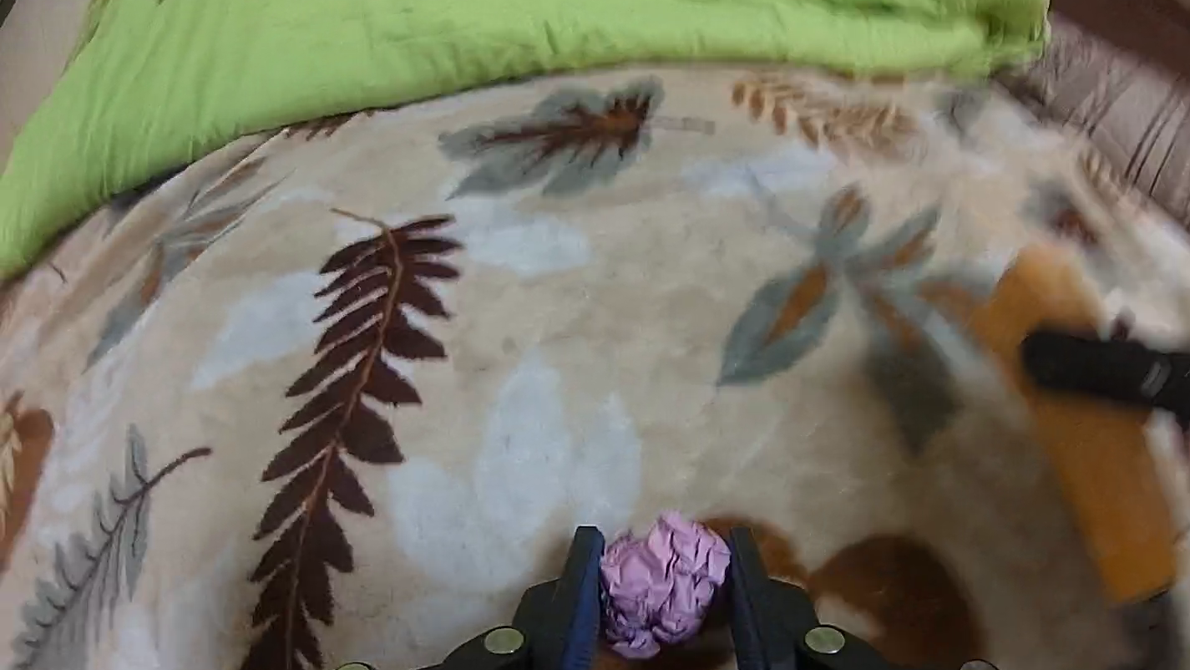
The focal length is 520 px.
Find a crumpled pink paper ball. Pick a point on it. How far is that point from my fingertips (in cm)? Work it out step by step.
Where the fingertips would meet: pixel (664, 544), depth ≈ 13.1 cm
Crumpled pink paper ball: pixel (663, 583), depth ≈ 10.3 cm
Ahead = object depth - fingertip depth = 10.3 - 13.1 = -2.8 cm
Right of the fingertips ≈ 0.0 cm
Down from the fingertips ≈ 0.1 cm
Distance = √(ahead² + right² + down²) = √((-2.8)² + 0.0² + 0.1²) = 2.8 cm
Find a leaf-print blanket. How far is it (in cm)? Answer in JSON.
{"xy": [519, 354], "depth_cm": 15.9}
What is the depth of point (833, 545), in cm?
12.9
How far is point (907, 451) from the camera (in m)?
0.149
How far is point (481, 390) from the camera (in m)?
0.149
